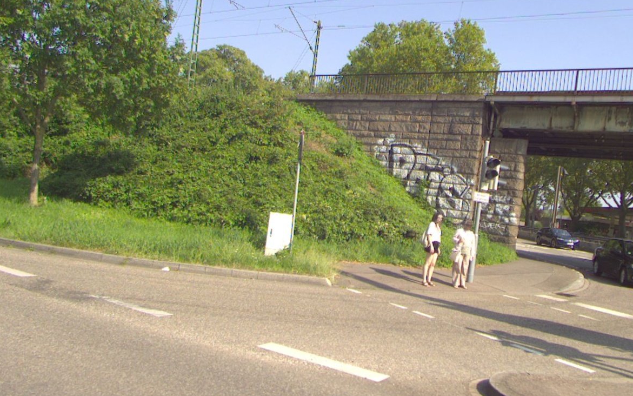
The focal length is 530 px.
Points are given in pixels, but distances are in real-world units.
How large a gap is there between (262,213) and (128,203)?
4435 millimetres

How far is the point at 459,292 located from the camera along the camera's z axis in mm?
11883

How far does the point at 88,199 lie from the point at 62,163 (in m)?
2.91

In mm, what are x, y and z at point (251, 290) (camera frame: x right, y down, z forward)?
(-1118, 1547, 9404)

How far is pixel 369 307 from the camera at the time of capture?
8948 millimetres

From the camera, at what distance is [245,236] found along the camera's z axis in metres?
14.6

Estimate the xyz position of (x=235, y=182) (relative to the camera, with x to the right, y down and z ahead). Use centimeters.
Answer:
(-267, -50, 1836)

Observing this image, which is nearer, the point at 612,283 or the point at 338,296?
the point at 338,296

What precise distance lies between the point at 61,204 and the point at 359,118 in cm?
1321

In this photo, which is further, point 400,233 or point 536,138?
point 536,138

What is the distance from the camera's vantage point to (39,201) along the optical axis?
55.0 feet

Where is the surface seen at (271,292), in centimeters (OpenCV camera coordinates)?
(-77, 159, 943)

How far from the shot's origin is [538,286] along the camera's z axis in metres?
14.1

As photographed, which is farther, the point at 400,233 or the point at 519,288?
the point at 400,233

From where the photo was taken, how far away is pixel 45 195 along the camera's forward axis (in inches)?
765

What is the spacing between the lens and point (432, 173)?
23.0 meters

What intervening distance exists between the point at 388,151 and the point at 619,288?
11.6m

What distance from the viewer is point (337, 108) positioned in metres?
26.2

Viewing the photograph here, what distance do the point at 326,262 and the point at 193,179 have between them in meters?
8.32

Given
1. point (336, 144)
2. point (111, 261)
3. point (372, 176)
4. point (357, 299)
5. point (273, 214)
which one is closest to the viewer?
point (357, 299)

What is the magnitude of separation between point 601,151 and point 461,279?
1895 cm

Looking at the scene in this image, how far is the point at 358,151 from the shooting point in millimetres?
25148

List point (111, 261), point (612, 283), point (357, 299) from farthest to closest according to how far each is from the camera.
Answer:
point (612, 283), point (111, 261), point (357, 299)
